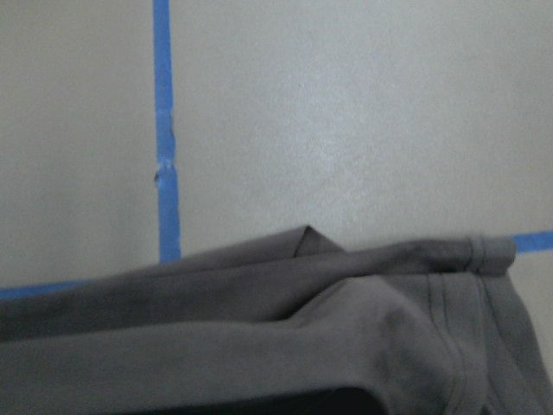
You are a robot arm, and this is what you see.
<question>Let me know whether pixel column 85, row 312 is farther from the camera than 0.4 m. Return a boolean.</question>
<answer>False</answer>
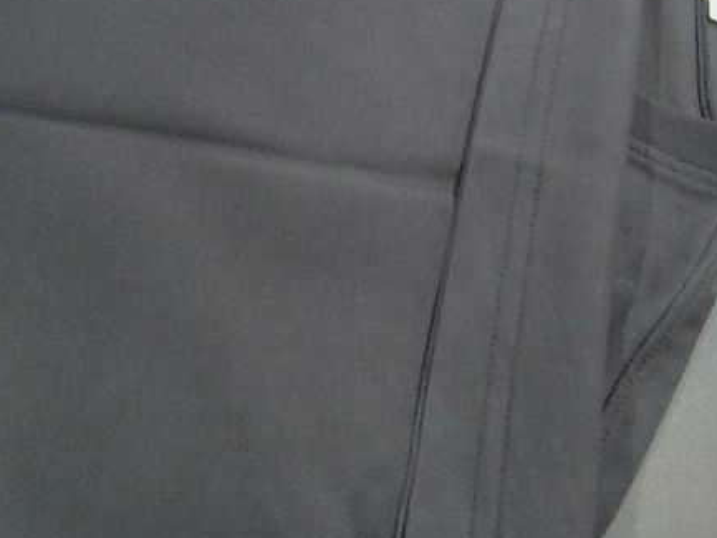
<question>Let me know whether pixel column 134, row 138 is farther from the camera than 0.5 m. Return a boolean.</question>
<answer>False</answer>
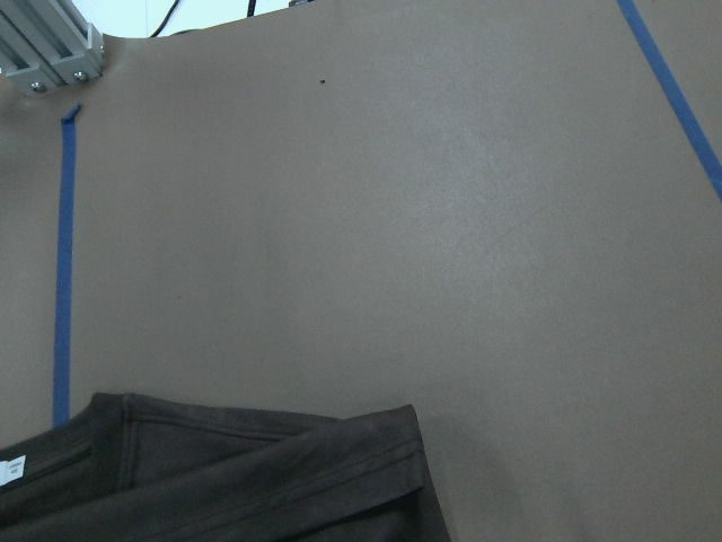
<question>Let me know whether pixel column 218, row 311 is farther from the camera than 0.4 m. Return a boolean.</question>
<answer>False</answer>
